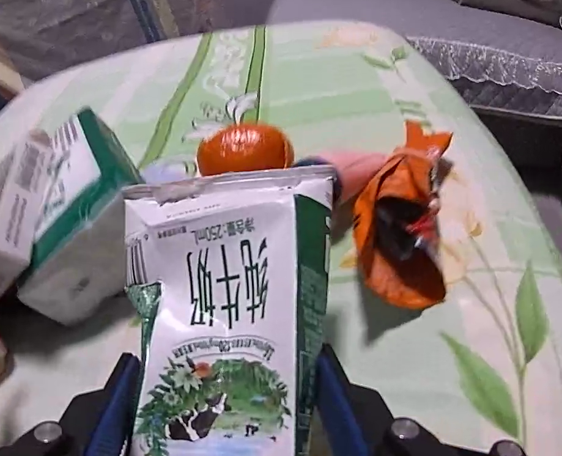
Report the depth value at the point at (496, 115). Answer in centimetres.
The depth is 90.9 cm.
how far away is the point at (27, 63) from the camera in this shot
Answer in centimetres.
It's roughly 121.8 cm from the lens.
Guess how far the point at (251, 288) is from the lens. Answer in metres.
I'd estimate 0.117 m.
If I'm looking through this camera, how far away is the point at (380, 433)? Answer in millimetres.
It's roughly 75 mm from the lens.
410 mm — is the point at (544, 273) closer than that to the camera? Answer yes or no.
yes
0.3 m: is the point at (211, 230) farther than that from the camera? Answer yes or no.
no
